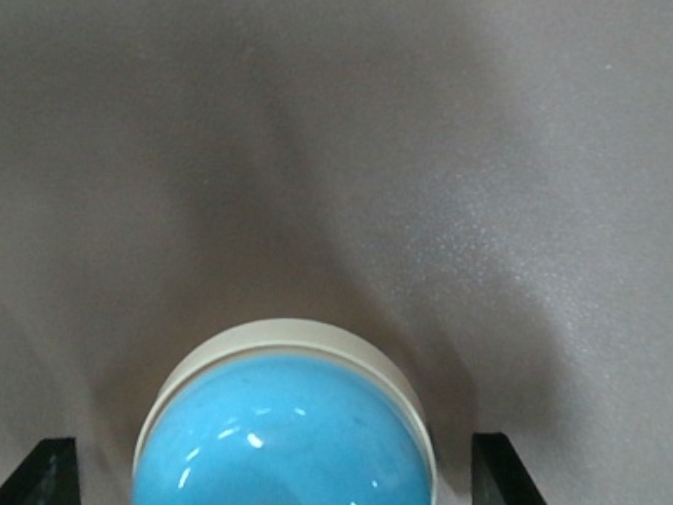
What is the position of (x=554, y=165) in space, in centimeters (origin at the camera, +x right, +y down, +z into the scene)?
(4.5, -1.8, 13.8)

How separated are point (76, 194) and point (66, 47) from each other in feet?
0.099

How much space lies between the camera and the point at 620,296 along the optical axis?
0.472ft

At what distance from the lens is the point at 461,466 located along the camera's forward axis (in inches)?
5.98

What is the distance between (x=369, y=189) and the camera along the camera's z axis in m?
0.138

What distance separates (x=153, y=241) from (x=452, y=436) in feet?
0.254

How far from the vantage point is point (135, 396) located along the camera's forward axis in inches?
5.81

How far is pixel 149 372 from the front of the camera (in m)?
0.146

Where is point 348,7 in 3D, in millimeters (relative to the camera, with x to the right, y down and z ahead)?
(2, -49, 130)

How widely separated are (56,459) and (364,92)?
0.099 metres

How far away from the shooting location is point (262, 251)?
141 millimetres

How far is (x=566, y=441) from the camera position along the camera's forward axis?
0.494ft

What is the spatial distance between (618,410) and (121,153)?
0.119 metres

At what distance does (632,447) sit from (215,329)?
95mm

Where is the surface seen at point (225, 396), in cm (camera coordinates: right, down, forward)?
(-2.0, 2.5, 12.0)

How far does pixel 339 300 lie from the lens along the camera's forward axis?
0.143 meters

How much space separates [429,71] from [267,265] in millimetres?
52

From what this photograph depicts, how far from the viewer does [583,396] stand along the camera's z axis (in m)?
0.148
